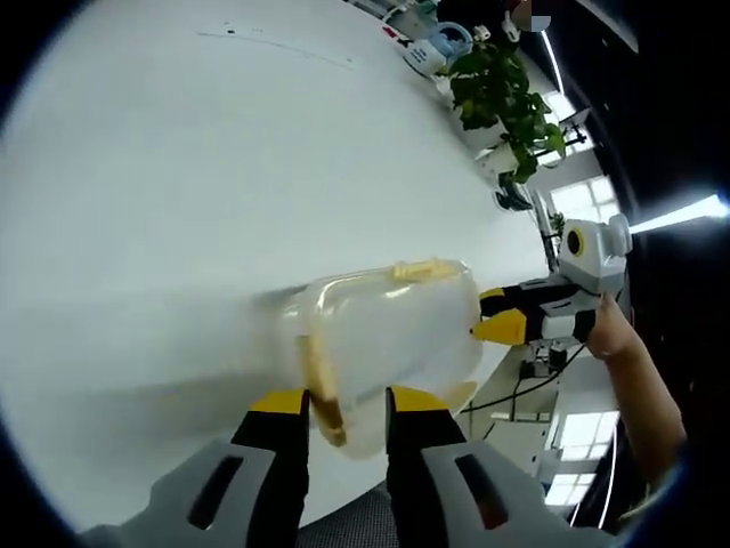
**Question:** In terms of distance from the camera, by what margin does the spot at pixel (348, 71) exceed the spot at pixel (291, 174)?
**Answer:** By about 0.086 metres.

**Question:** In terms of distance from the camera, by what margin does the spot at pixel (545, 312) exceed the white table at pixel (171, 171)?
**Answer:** By about 0.039 metres.

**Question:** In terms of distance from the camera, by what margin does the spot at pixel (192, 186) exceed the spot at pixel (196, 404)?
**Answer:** By about 0.022 metres.

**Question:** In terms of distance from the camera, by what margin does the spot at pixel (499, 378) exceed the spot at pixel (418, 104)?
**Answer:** By about 1.645 metres.

